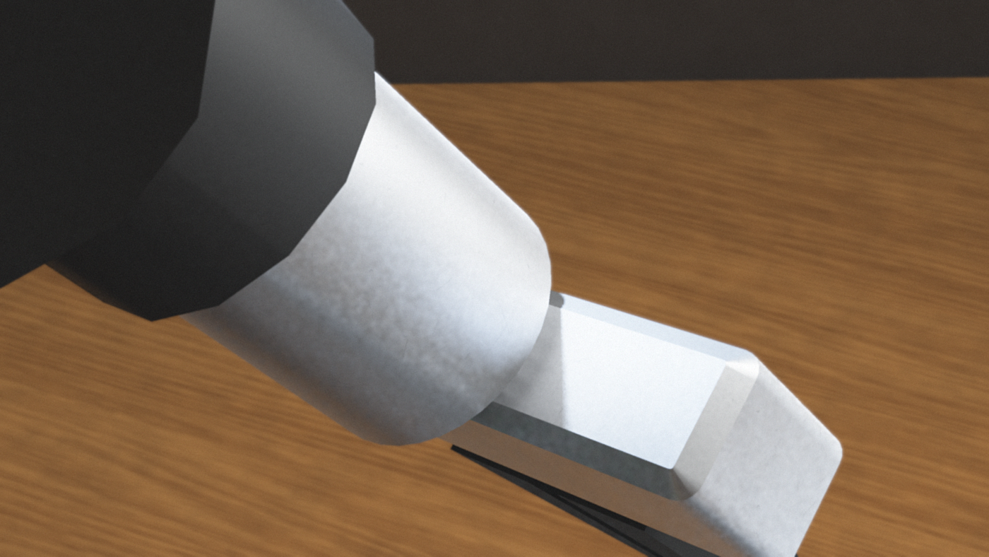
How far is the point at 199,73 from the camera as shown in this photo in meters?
0.197

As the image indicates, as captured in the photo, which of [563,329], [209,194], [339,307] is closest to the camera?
[209,194]

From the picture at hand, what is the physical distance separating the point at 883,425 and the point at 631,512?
203.1 cm

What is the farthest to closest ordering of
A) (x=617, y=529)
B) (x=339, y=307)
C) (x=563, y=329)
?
(x=617, y=529) → (x=563, y=329) → (x=339, y=307)

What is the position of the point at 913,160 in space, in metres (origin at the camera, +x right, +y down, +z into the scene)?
(0.692, -0.195, 2.757)

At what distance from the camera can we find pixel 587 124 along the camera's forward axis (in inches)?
110.93

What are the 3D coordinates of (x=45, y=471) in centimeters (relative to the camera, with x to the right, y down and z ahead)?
(-58.1, 25.0, 216.1)

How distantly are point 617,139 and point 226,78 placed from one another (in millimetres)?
2580

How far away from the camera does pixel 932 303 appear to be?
97.14 inches

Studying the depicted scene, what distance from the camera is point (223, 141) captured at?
22.8 cm

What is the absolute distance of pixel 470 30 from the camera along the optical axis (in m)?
2.844

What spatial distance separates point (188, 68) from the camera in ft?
0.645

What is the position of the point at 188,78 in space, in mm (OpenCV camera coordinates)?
(-36, -24, 197)

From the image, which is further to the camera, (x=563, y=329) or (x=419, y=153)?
(x=563, y=329)

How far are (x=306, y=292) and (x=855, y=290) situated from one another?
230.3 cm

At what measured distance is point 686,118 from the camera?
9.315ft

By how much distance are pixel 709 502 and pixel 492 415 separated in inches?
1.76

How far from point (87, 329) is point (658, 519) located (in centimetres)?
217.7

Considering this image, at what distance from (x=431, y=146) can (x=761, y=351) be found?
2145 mm

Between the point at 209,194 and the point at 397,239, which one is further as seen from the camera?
the point at 397,239

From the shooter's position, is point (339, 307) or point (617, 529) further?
point (617, 529)

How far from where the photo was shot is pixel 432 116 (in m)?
2.827

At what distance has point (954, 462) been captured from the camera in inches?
87.02
